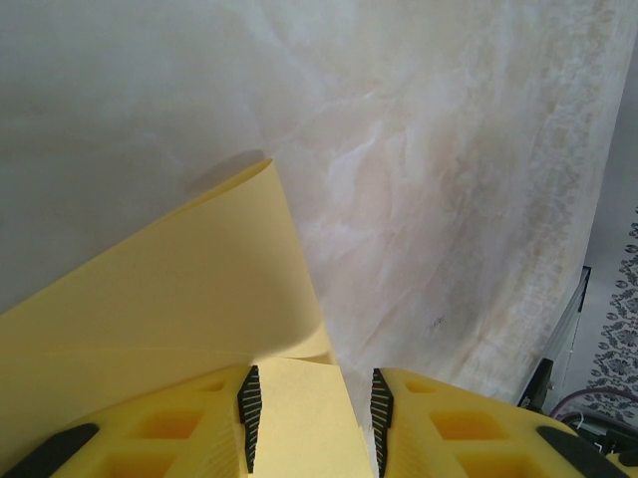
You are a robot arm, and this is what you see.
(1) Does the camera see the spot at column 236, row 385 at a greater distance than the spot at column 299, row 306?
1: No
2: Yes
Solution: 1: No
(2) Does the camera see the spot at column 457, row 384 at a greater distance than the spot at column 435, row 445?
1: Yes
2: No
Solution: 1: Yes
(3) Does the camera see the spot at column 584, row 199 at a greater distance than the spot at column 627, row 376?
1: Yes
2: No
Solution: 2: No
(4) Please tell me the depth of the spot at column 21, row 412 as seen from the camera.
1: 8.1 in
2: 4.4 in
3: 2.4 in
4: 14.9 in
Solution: 3: 2.4 in
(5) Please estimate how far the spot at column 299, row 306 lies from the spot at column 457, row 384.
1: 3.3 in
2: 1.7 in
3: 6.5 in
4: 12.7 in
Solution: 3: 6.5 in
